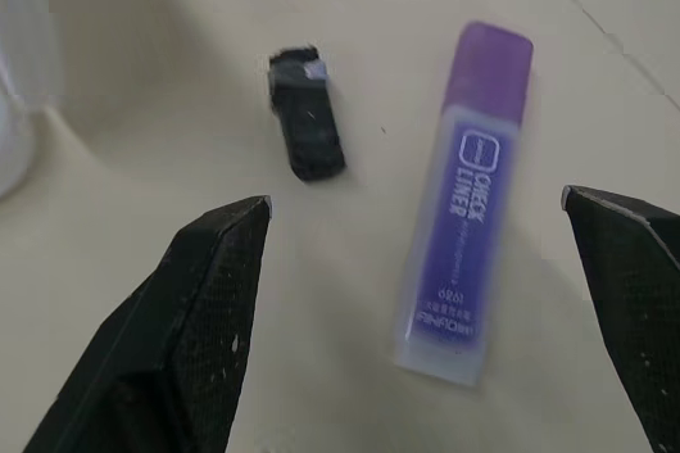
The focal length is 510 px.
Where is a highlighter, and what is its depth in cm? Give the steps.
Pixel: (470, 198)
Edge pixels: (434, 376), (491, 25)
Apparent size = √((491 − 434)² + (376 − 25)²) = 356 px
Real size ≈ 11.7 cm
Distance = focal length × real size / apparent size = 510 × 11.7 / 356 = 16.8 cm
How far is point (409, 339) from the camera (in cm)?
13.9
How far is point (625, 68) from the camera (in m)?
0.22
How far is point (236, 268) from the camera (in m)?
0.08
